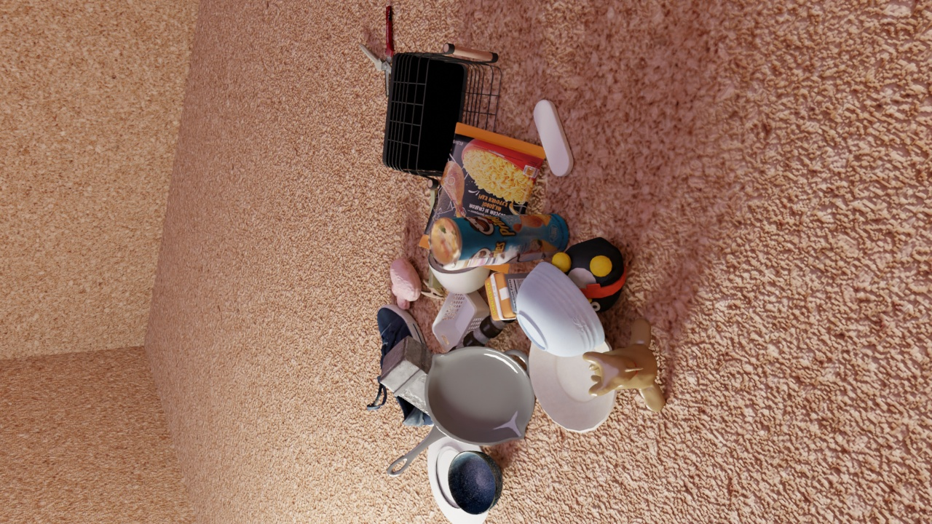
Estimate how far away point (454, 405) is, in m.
1.18
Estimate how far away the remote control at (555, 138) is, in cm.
108.9
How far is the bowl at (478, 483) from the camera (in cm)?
122.7
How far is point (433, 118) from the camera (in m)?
1.13
